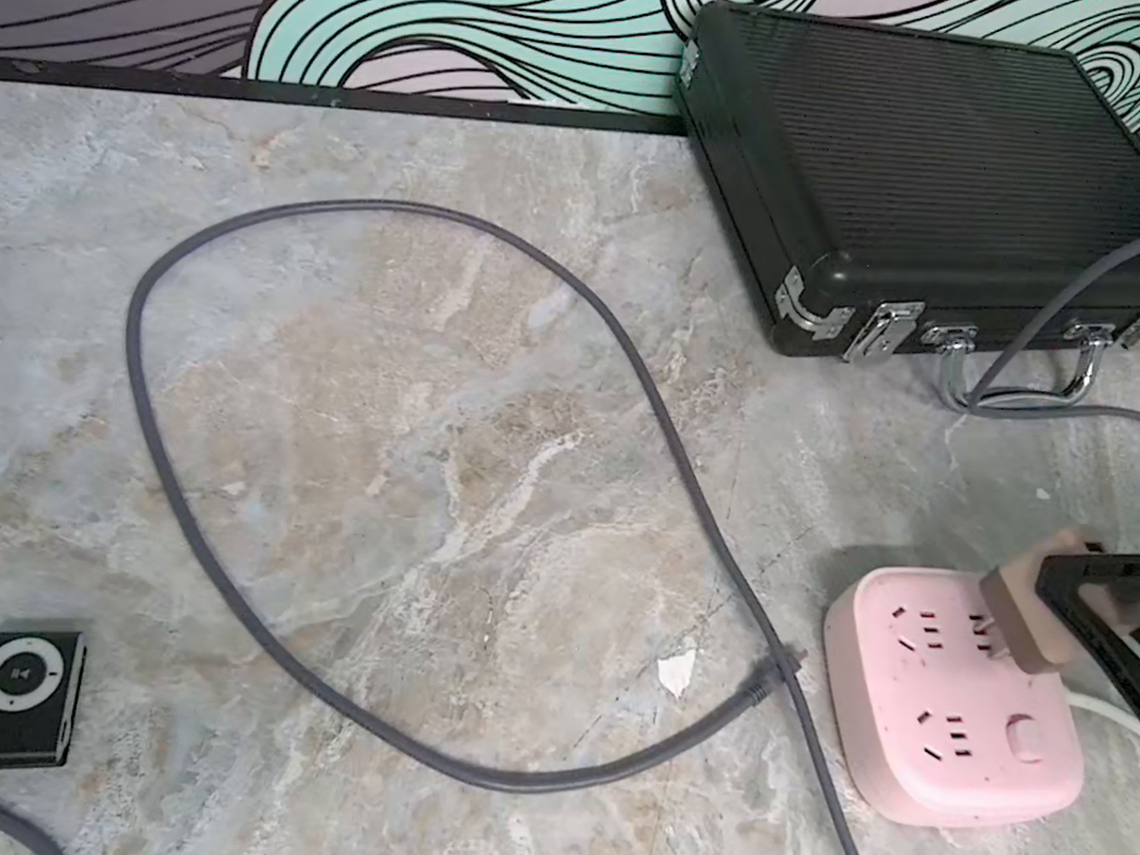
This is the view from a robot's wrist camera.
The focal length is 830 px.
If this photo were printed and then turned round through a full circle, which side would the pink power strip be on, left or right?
Right.
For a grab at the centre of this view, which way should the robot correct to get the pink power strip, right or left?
Right.
